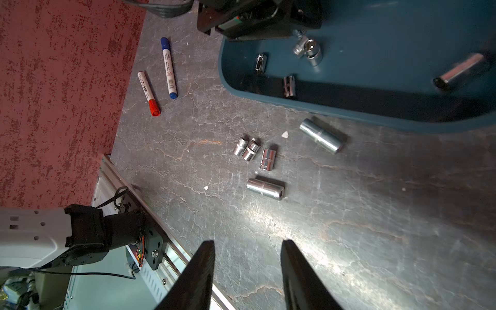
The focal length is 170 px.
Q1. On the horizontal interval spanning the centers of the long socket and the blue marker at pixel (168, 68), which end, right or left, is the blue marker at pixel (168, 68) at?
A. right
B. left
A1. B. left

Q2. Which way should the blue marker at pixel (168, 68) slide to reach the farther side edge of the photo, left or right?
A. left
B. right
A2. B. right

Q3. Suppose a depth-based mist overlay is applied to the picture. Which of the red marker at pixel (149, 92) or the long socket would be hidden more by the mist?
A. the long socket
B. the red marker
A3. B. the red marker

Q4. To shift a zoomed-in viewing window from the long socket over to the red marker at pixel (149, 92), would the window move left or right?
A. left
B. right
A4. A. left

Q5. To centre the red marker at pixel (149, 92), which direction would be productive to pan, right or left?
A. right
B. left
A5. B. left

